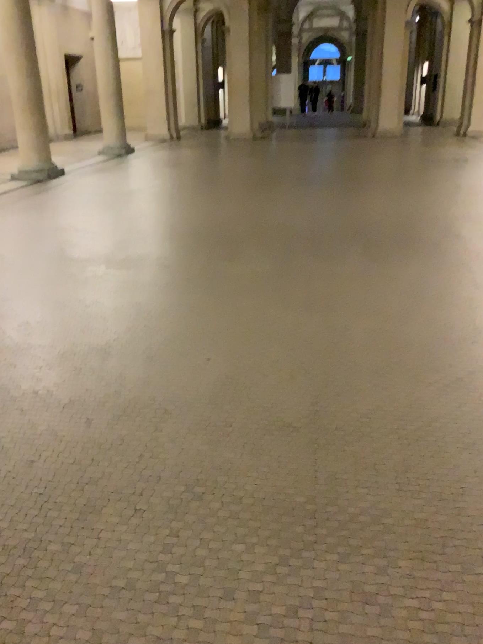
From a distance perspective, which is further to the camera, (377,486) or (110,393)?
(110,393)

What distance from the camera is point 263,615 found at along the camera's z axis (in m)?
1.67

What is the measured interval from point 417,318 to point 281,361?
1080 mm

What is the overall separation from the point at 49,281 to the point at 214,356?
192 centimetres

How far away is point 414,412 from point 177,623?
149 centimetres

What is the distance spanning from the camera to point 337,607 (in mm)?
1683

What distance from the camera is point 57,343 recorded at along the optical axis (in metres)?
3.45

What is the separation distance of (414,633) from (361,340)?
198cm

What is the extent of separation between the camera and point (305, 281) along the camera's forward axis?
438 cm

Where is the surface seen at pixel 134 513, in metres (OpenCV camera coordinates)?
(-0.39, 0.70, 2.06)

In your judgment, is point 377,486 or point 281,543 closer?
point 281,543

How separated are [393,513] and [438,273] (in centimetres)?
285

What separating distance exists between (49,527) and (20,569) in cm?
20

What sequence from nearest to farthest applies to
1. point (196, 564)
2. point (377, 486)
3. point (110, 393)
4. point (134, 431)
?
point (196, 564), point (377, 486), point (134, 431), point (110, 393)

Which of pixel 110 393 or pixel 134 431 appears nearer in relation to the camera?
pixel 134 431

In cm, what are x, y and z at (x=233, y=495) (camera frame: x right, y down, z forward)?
(-3, 66, 215)

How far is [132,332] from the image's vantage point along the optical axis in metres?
3.59

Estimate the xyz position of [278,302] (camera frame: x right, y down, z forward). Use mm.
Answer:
(264, -134, 3994)

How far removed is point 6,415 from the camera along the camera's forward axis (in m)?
2.69

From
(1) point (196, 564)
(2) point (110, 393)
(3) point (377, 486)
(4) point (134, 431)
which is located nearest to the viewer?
(1) point (196, 564)

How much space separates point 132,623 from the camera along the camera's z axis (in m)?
1.65

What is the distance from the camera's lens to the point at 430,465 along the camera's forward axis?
229 cm

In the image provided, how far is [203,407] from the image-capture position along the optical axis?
8.99 ft
